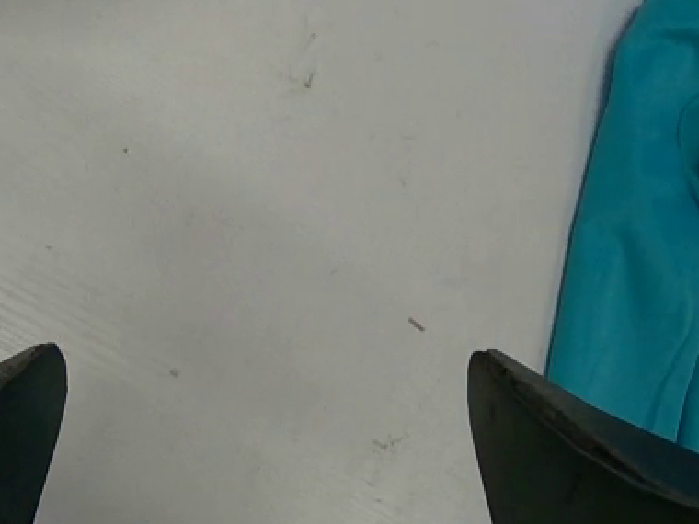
- the spot at pixel (525, 160) z-depth: 40.8 centimetres
- the spot at pixel (549, 350) camera distance: 39.5 centimetres
- camera-to-spot at pixel (297, 173) distance: 32.1 centimetres
- distance camera to the spot at pixel (76, 197): 26.4 centimetres
- depth reading for the spot at pixel (418, 374): 34.2 centimetres
- depth to the spot at pixel (109, 230): 26.9 centimetres
- estimated depth of the spot at pixel (348, 210): 33.4 centimetres
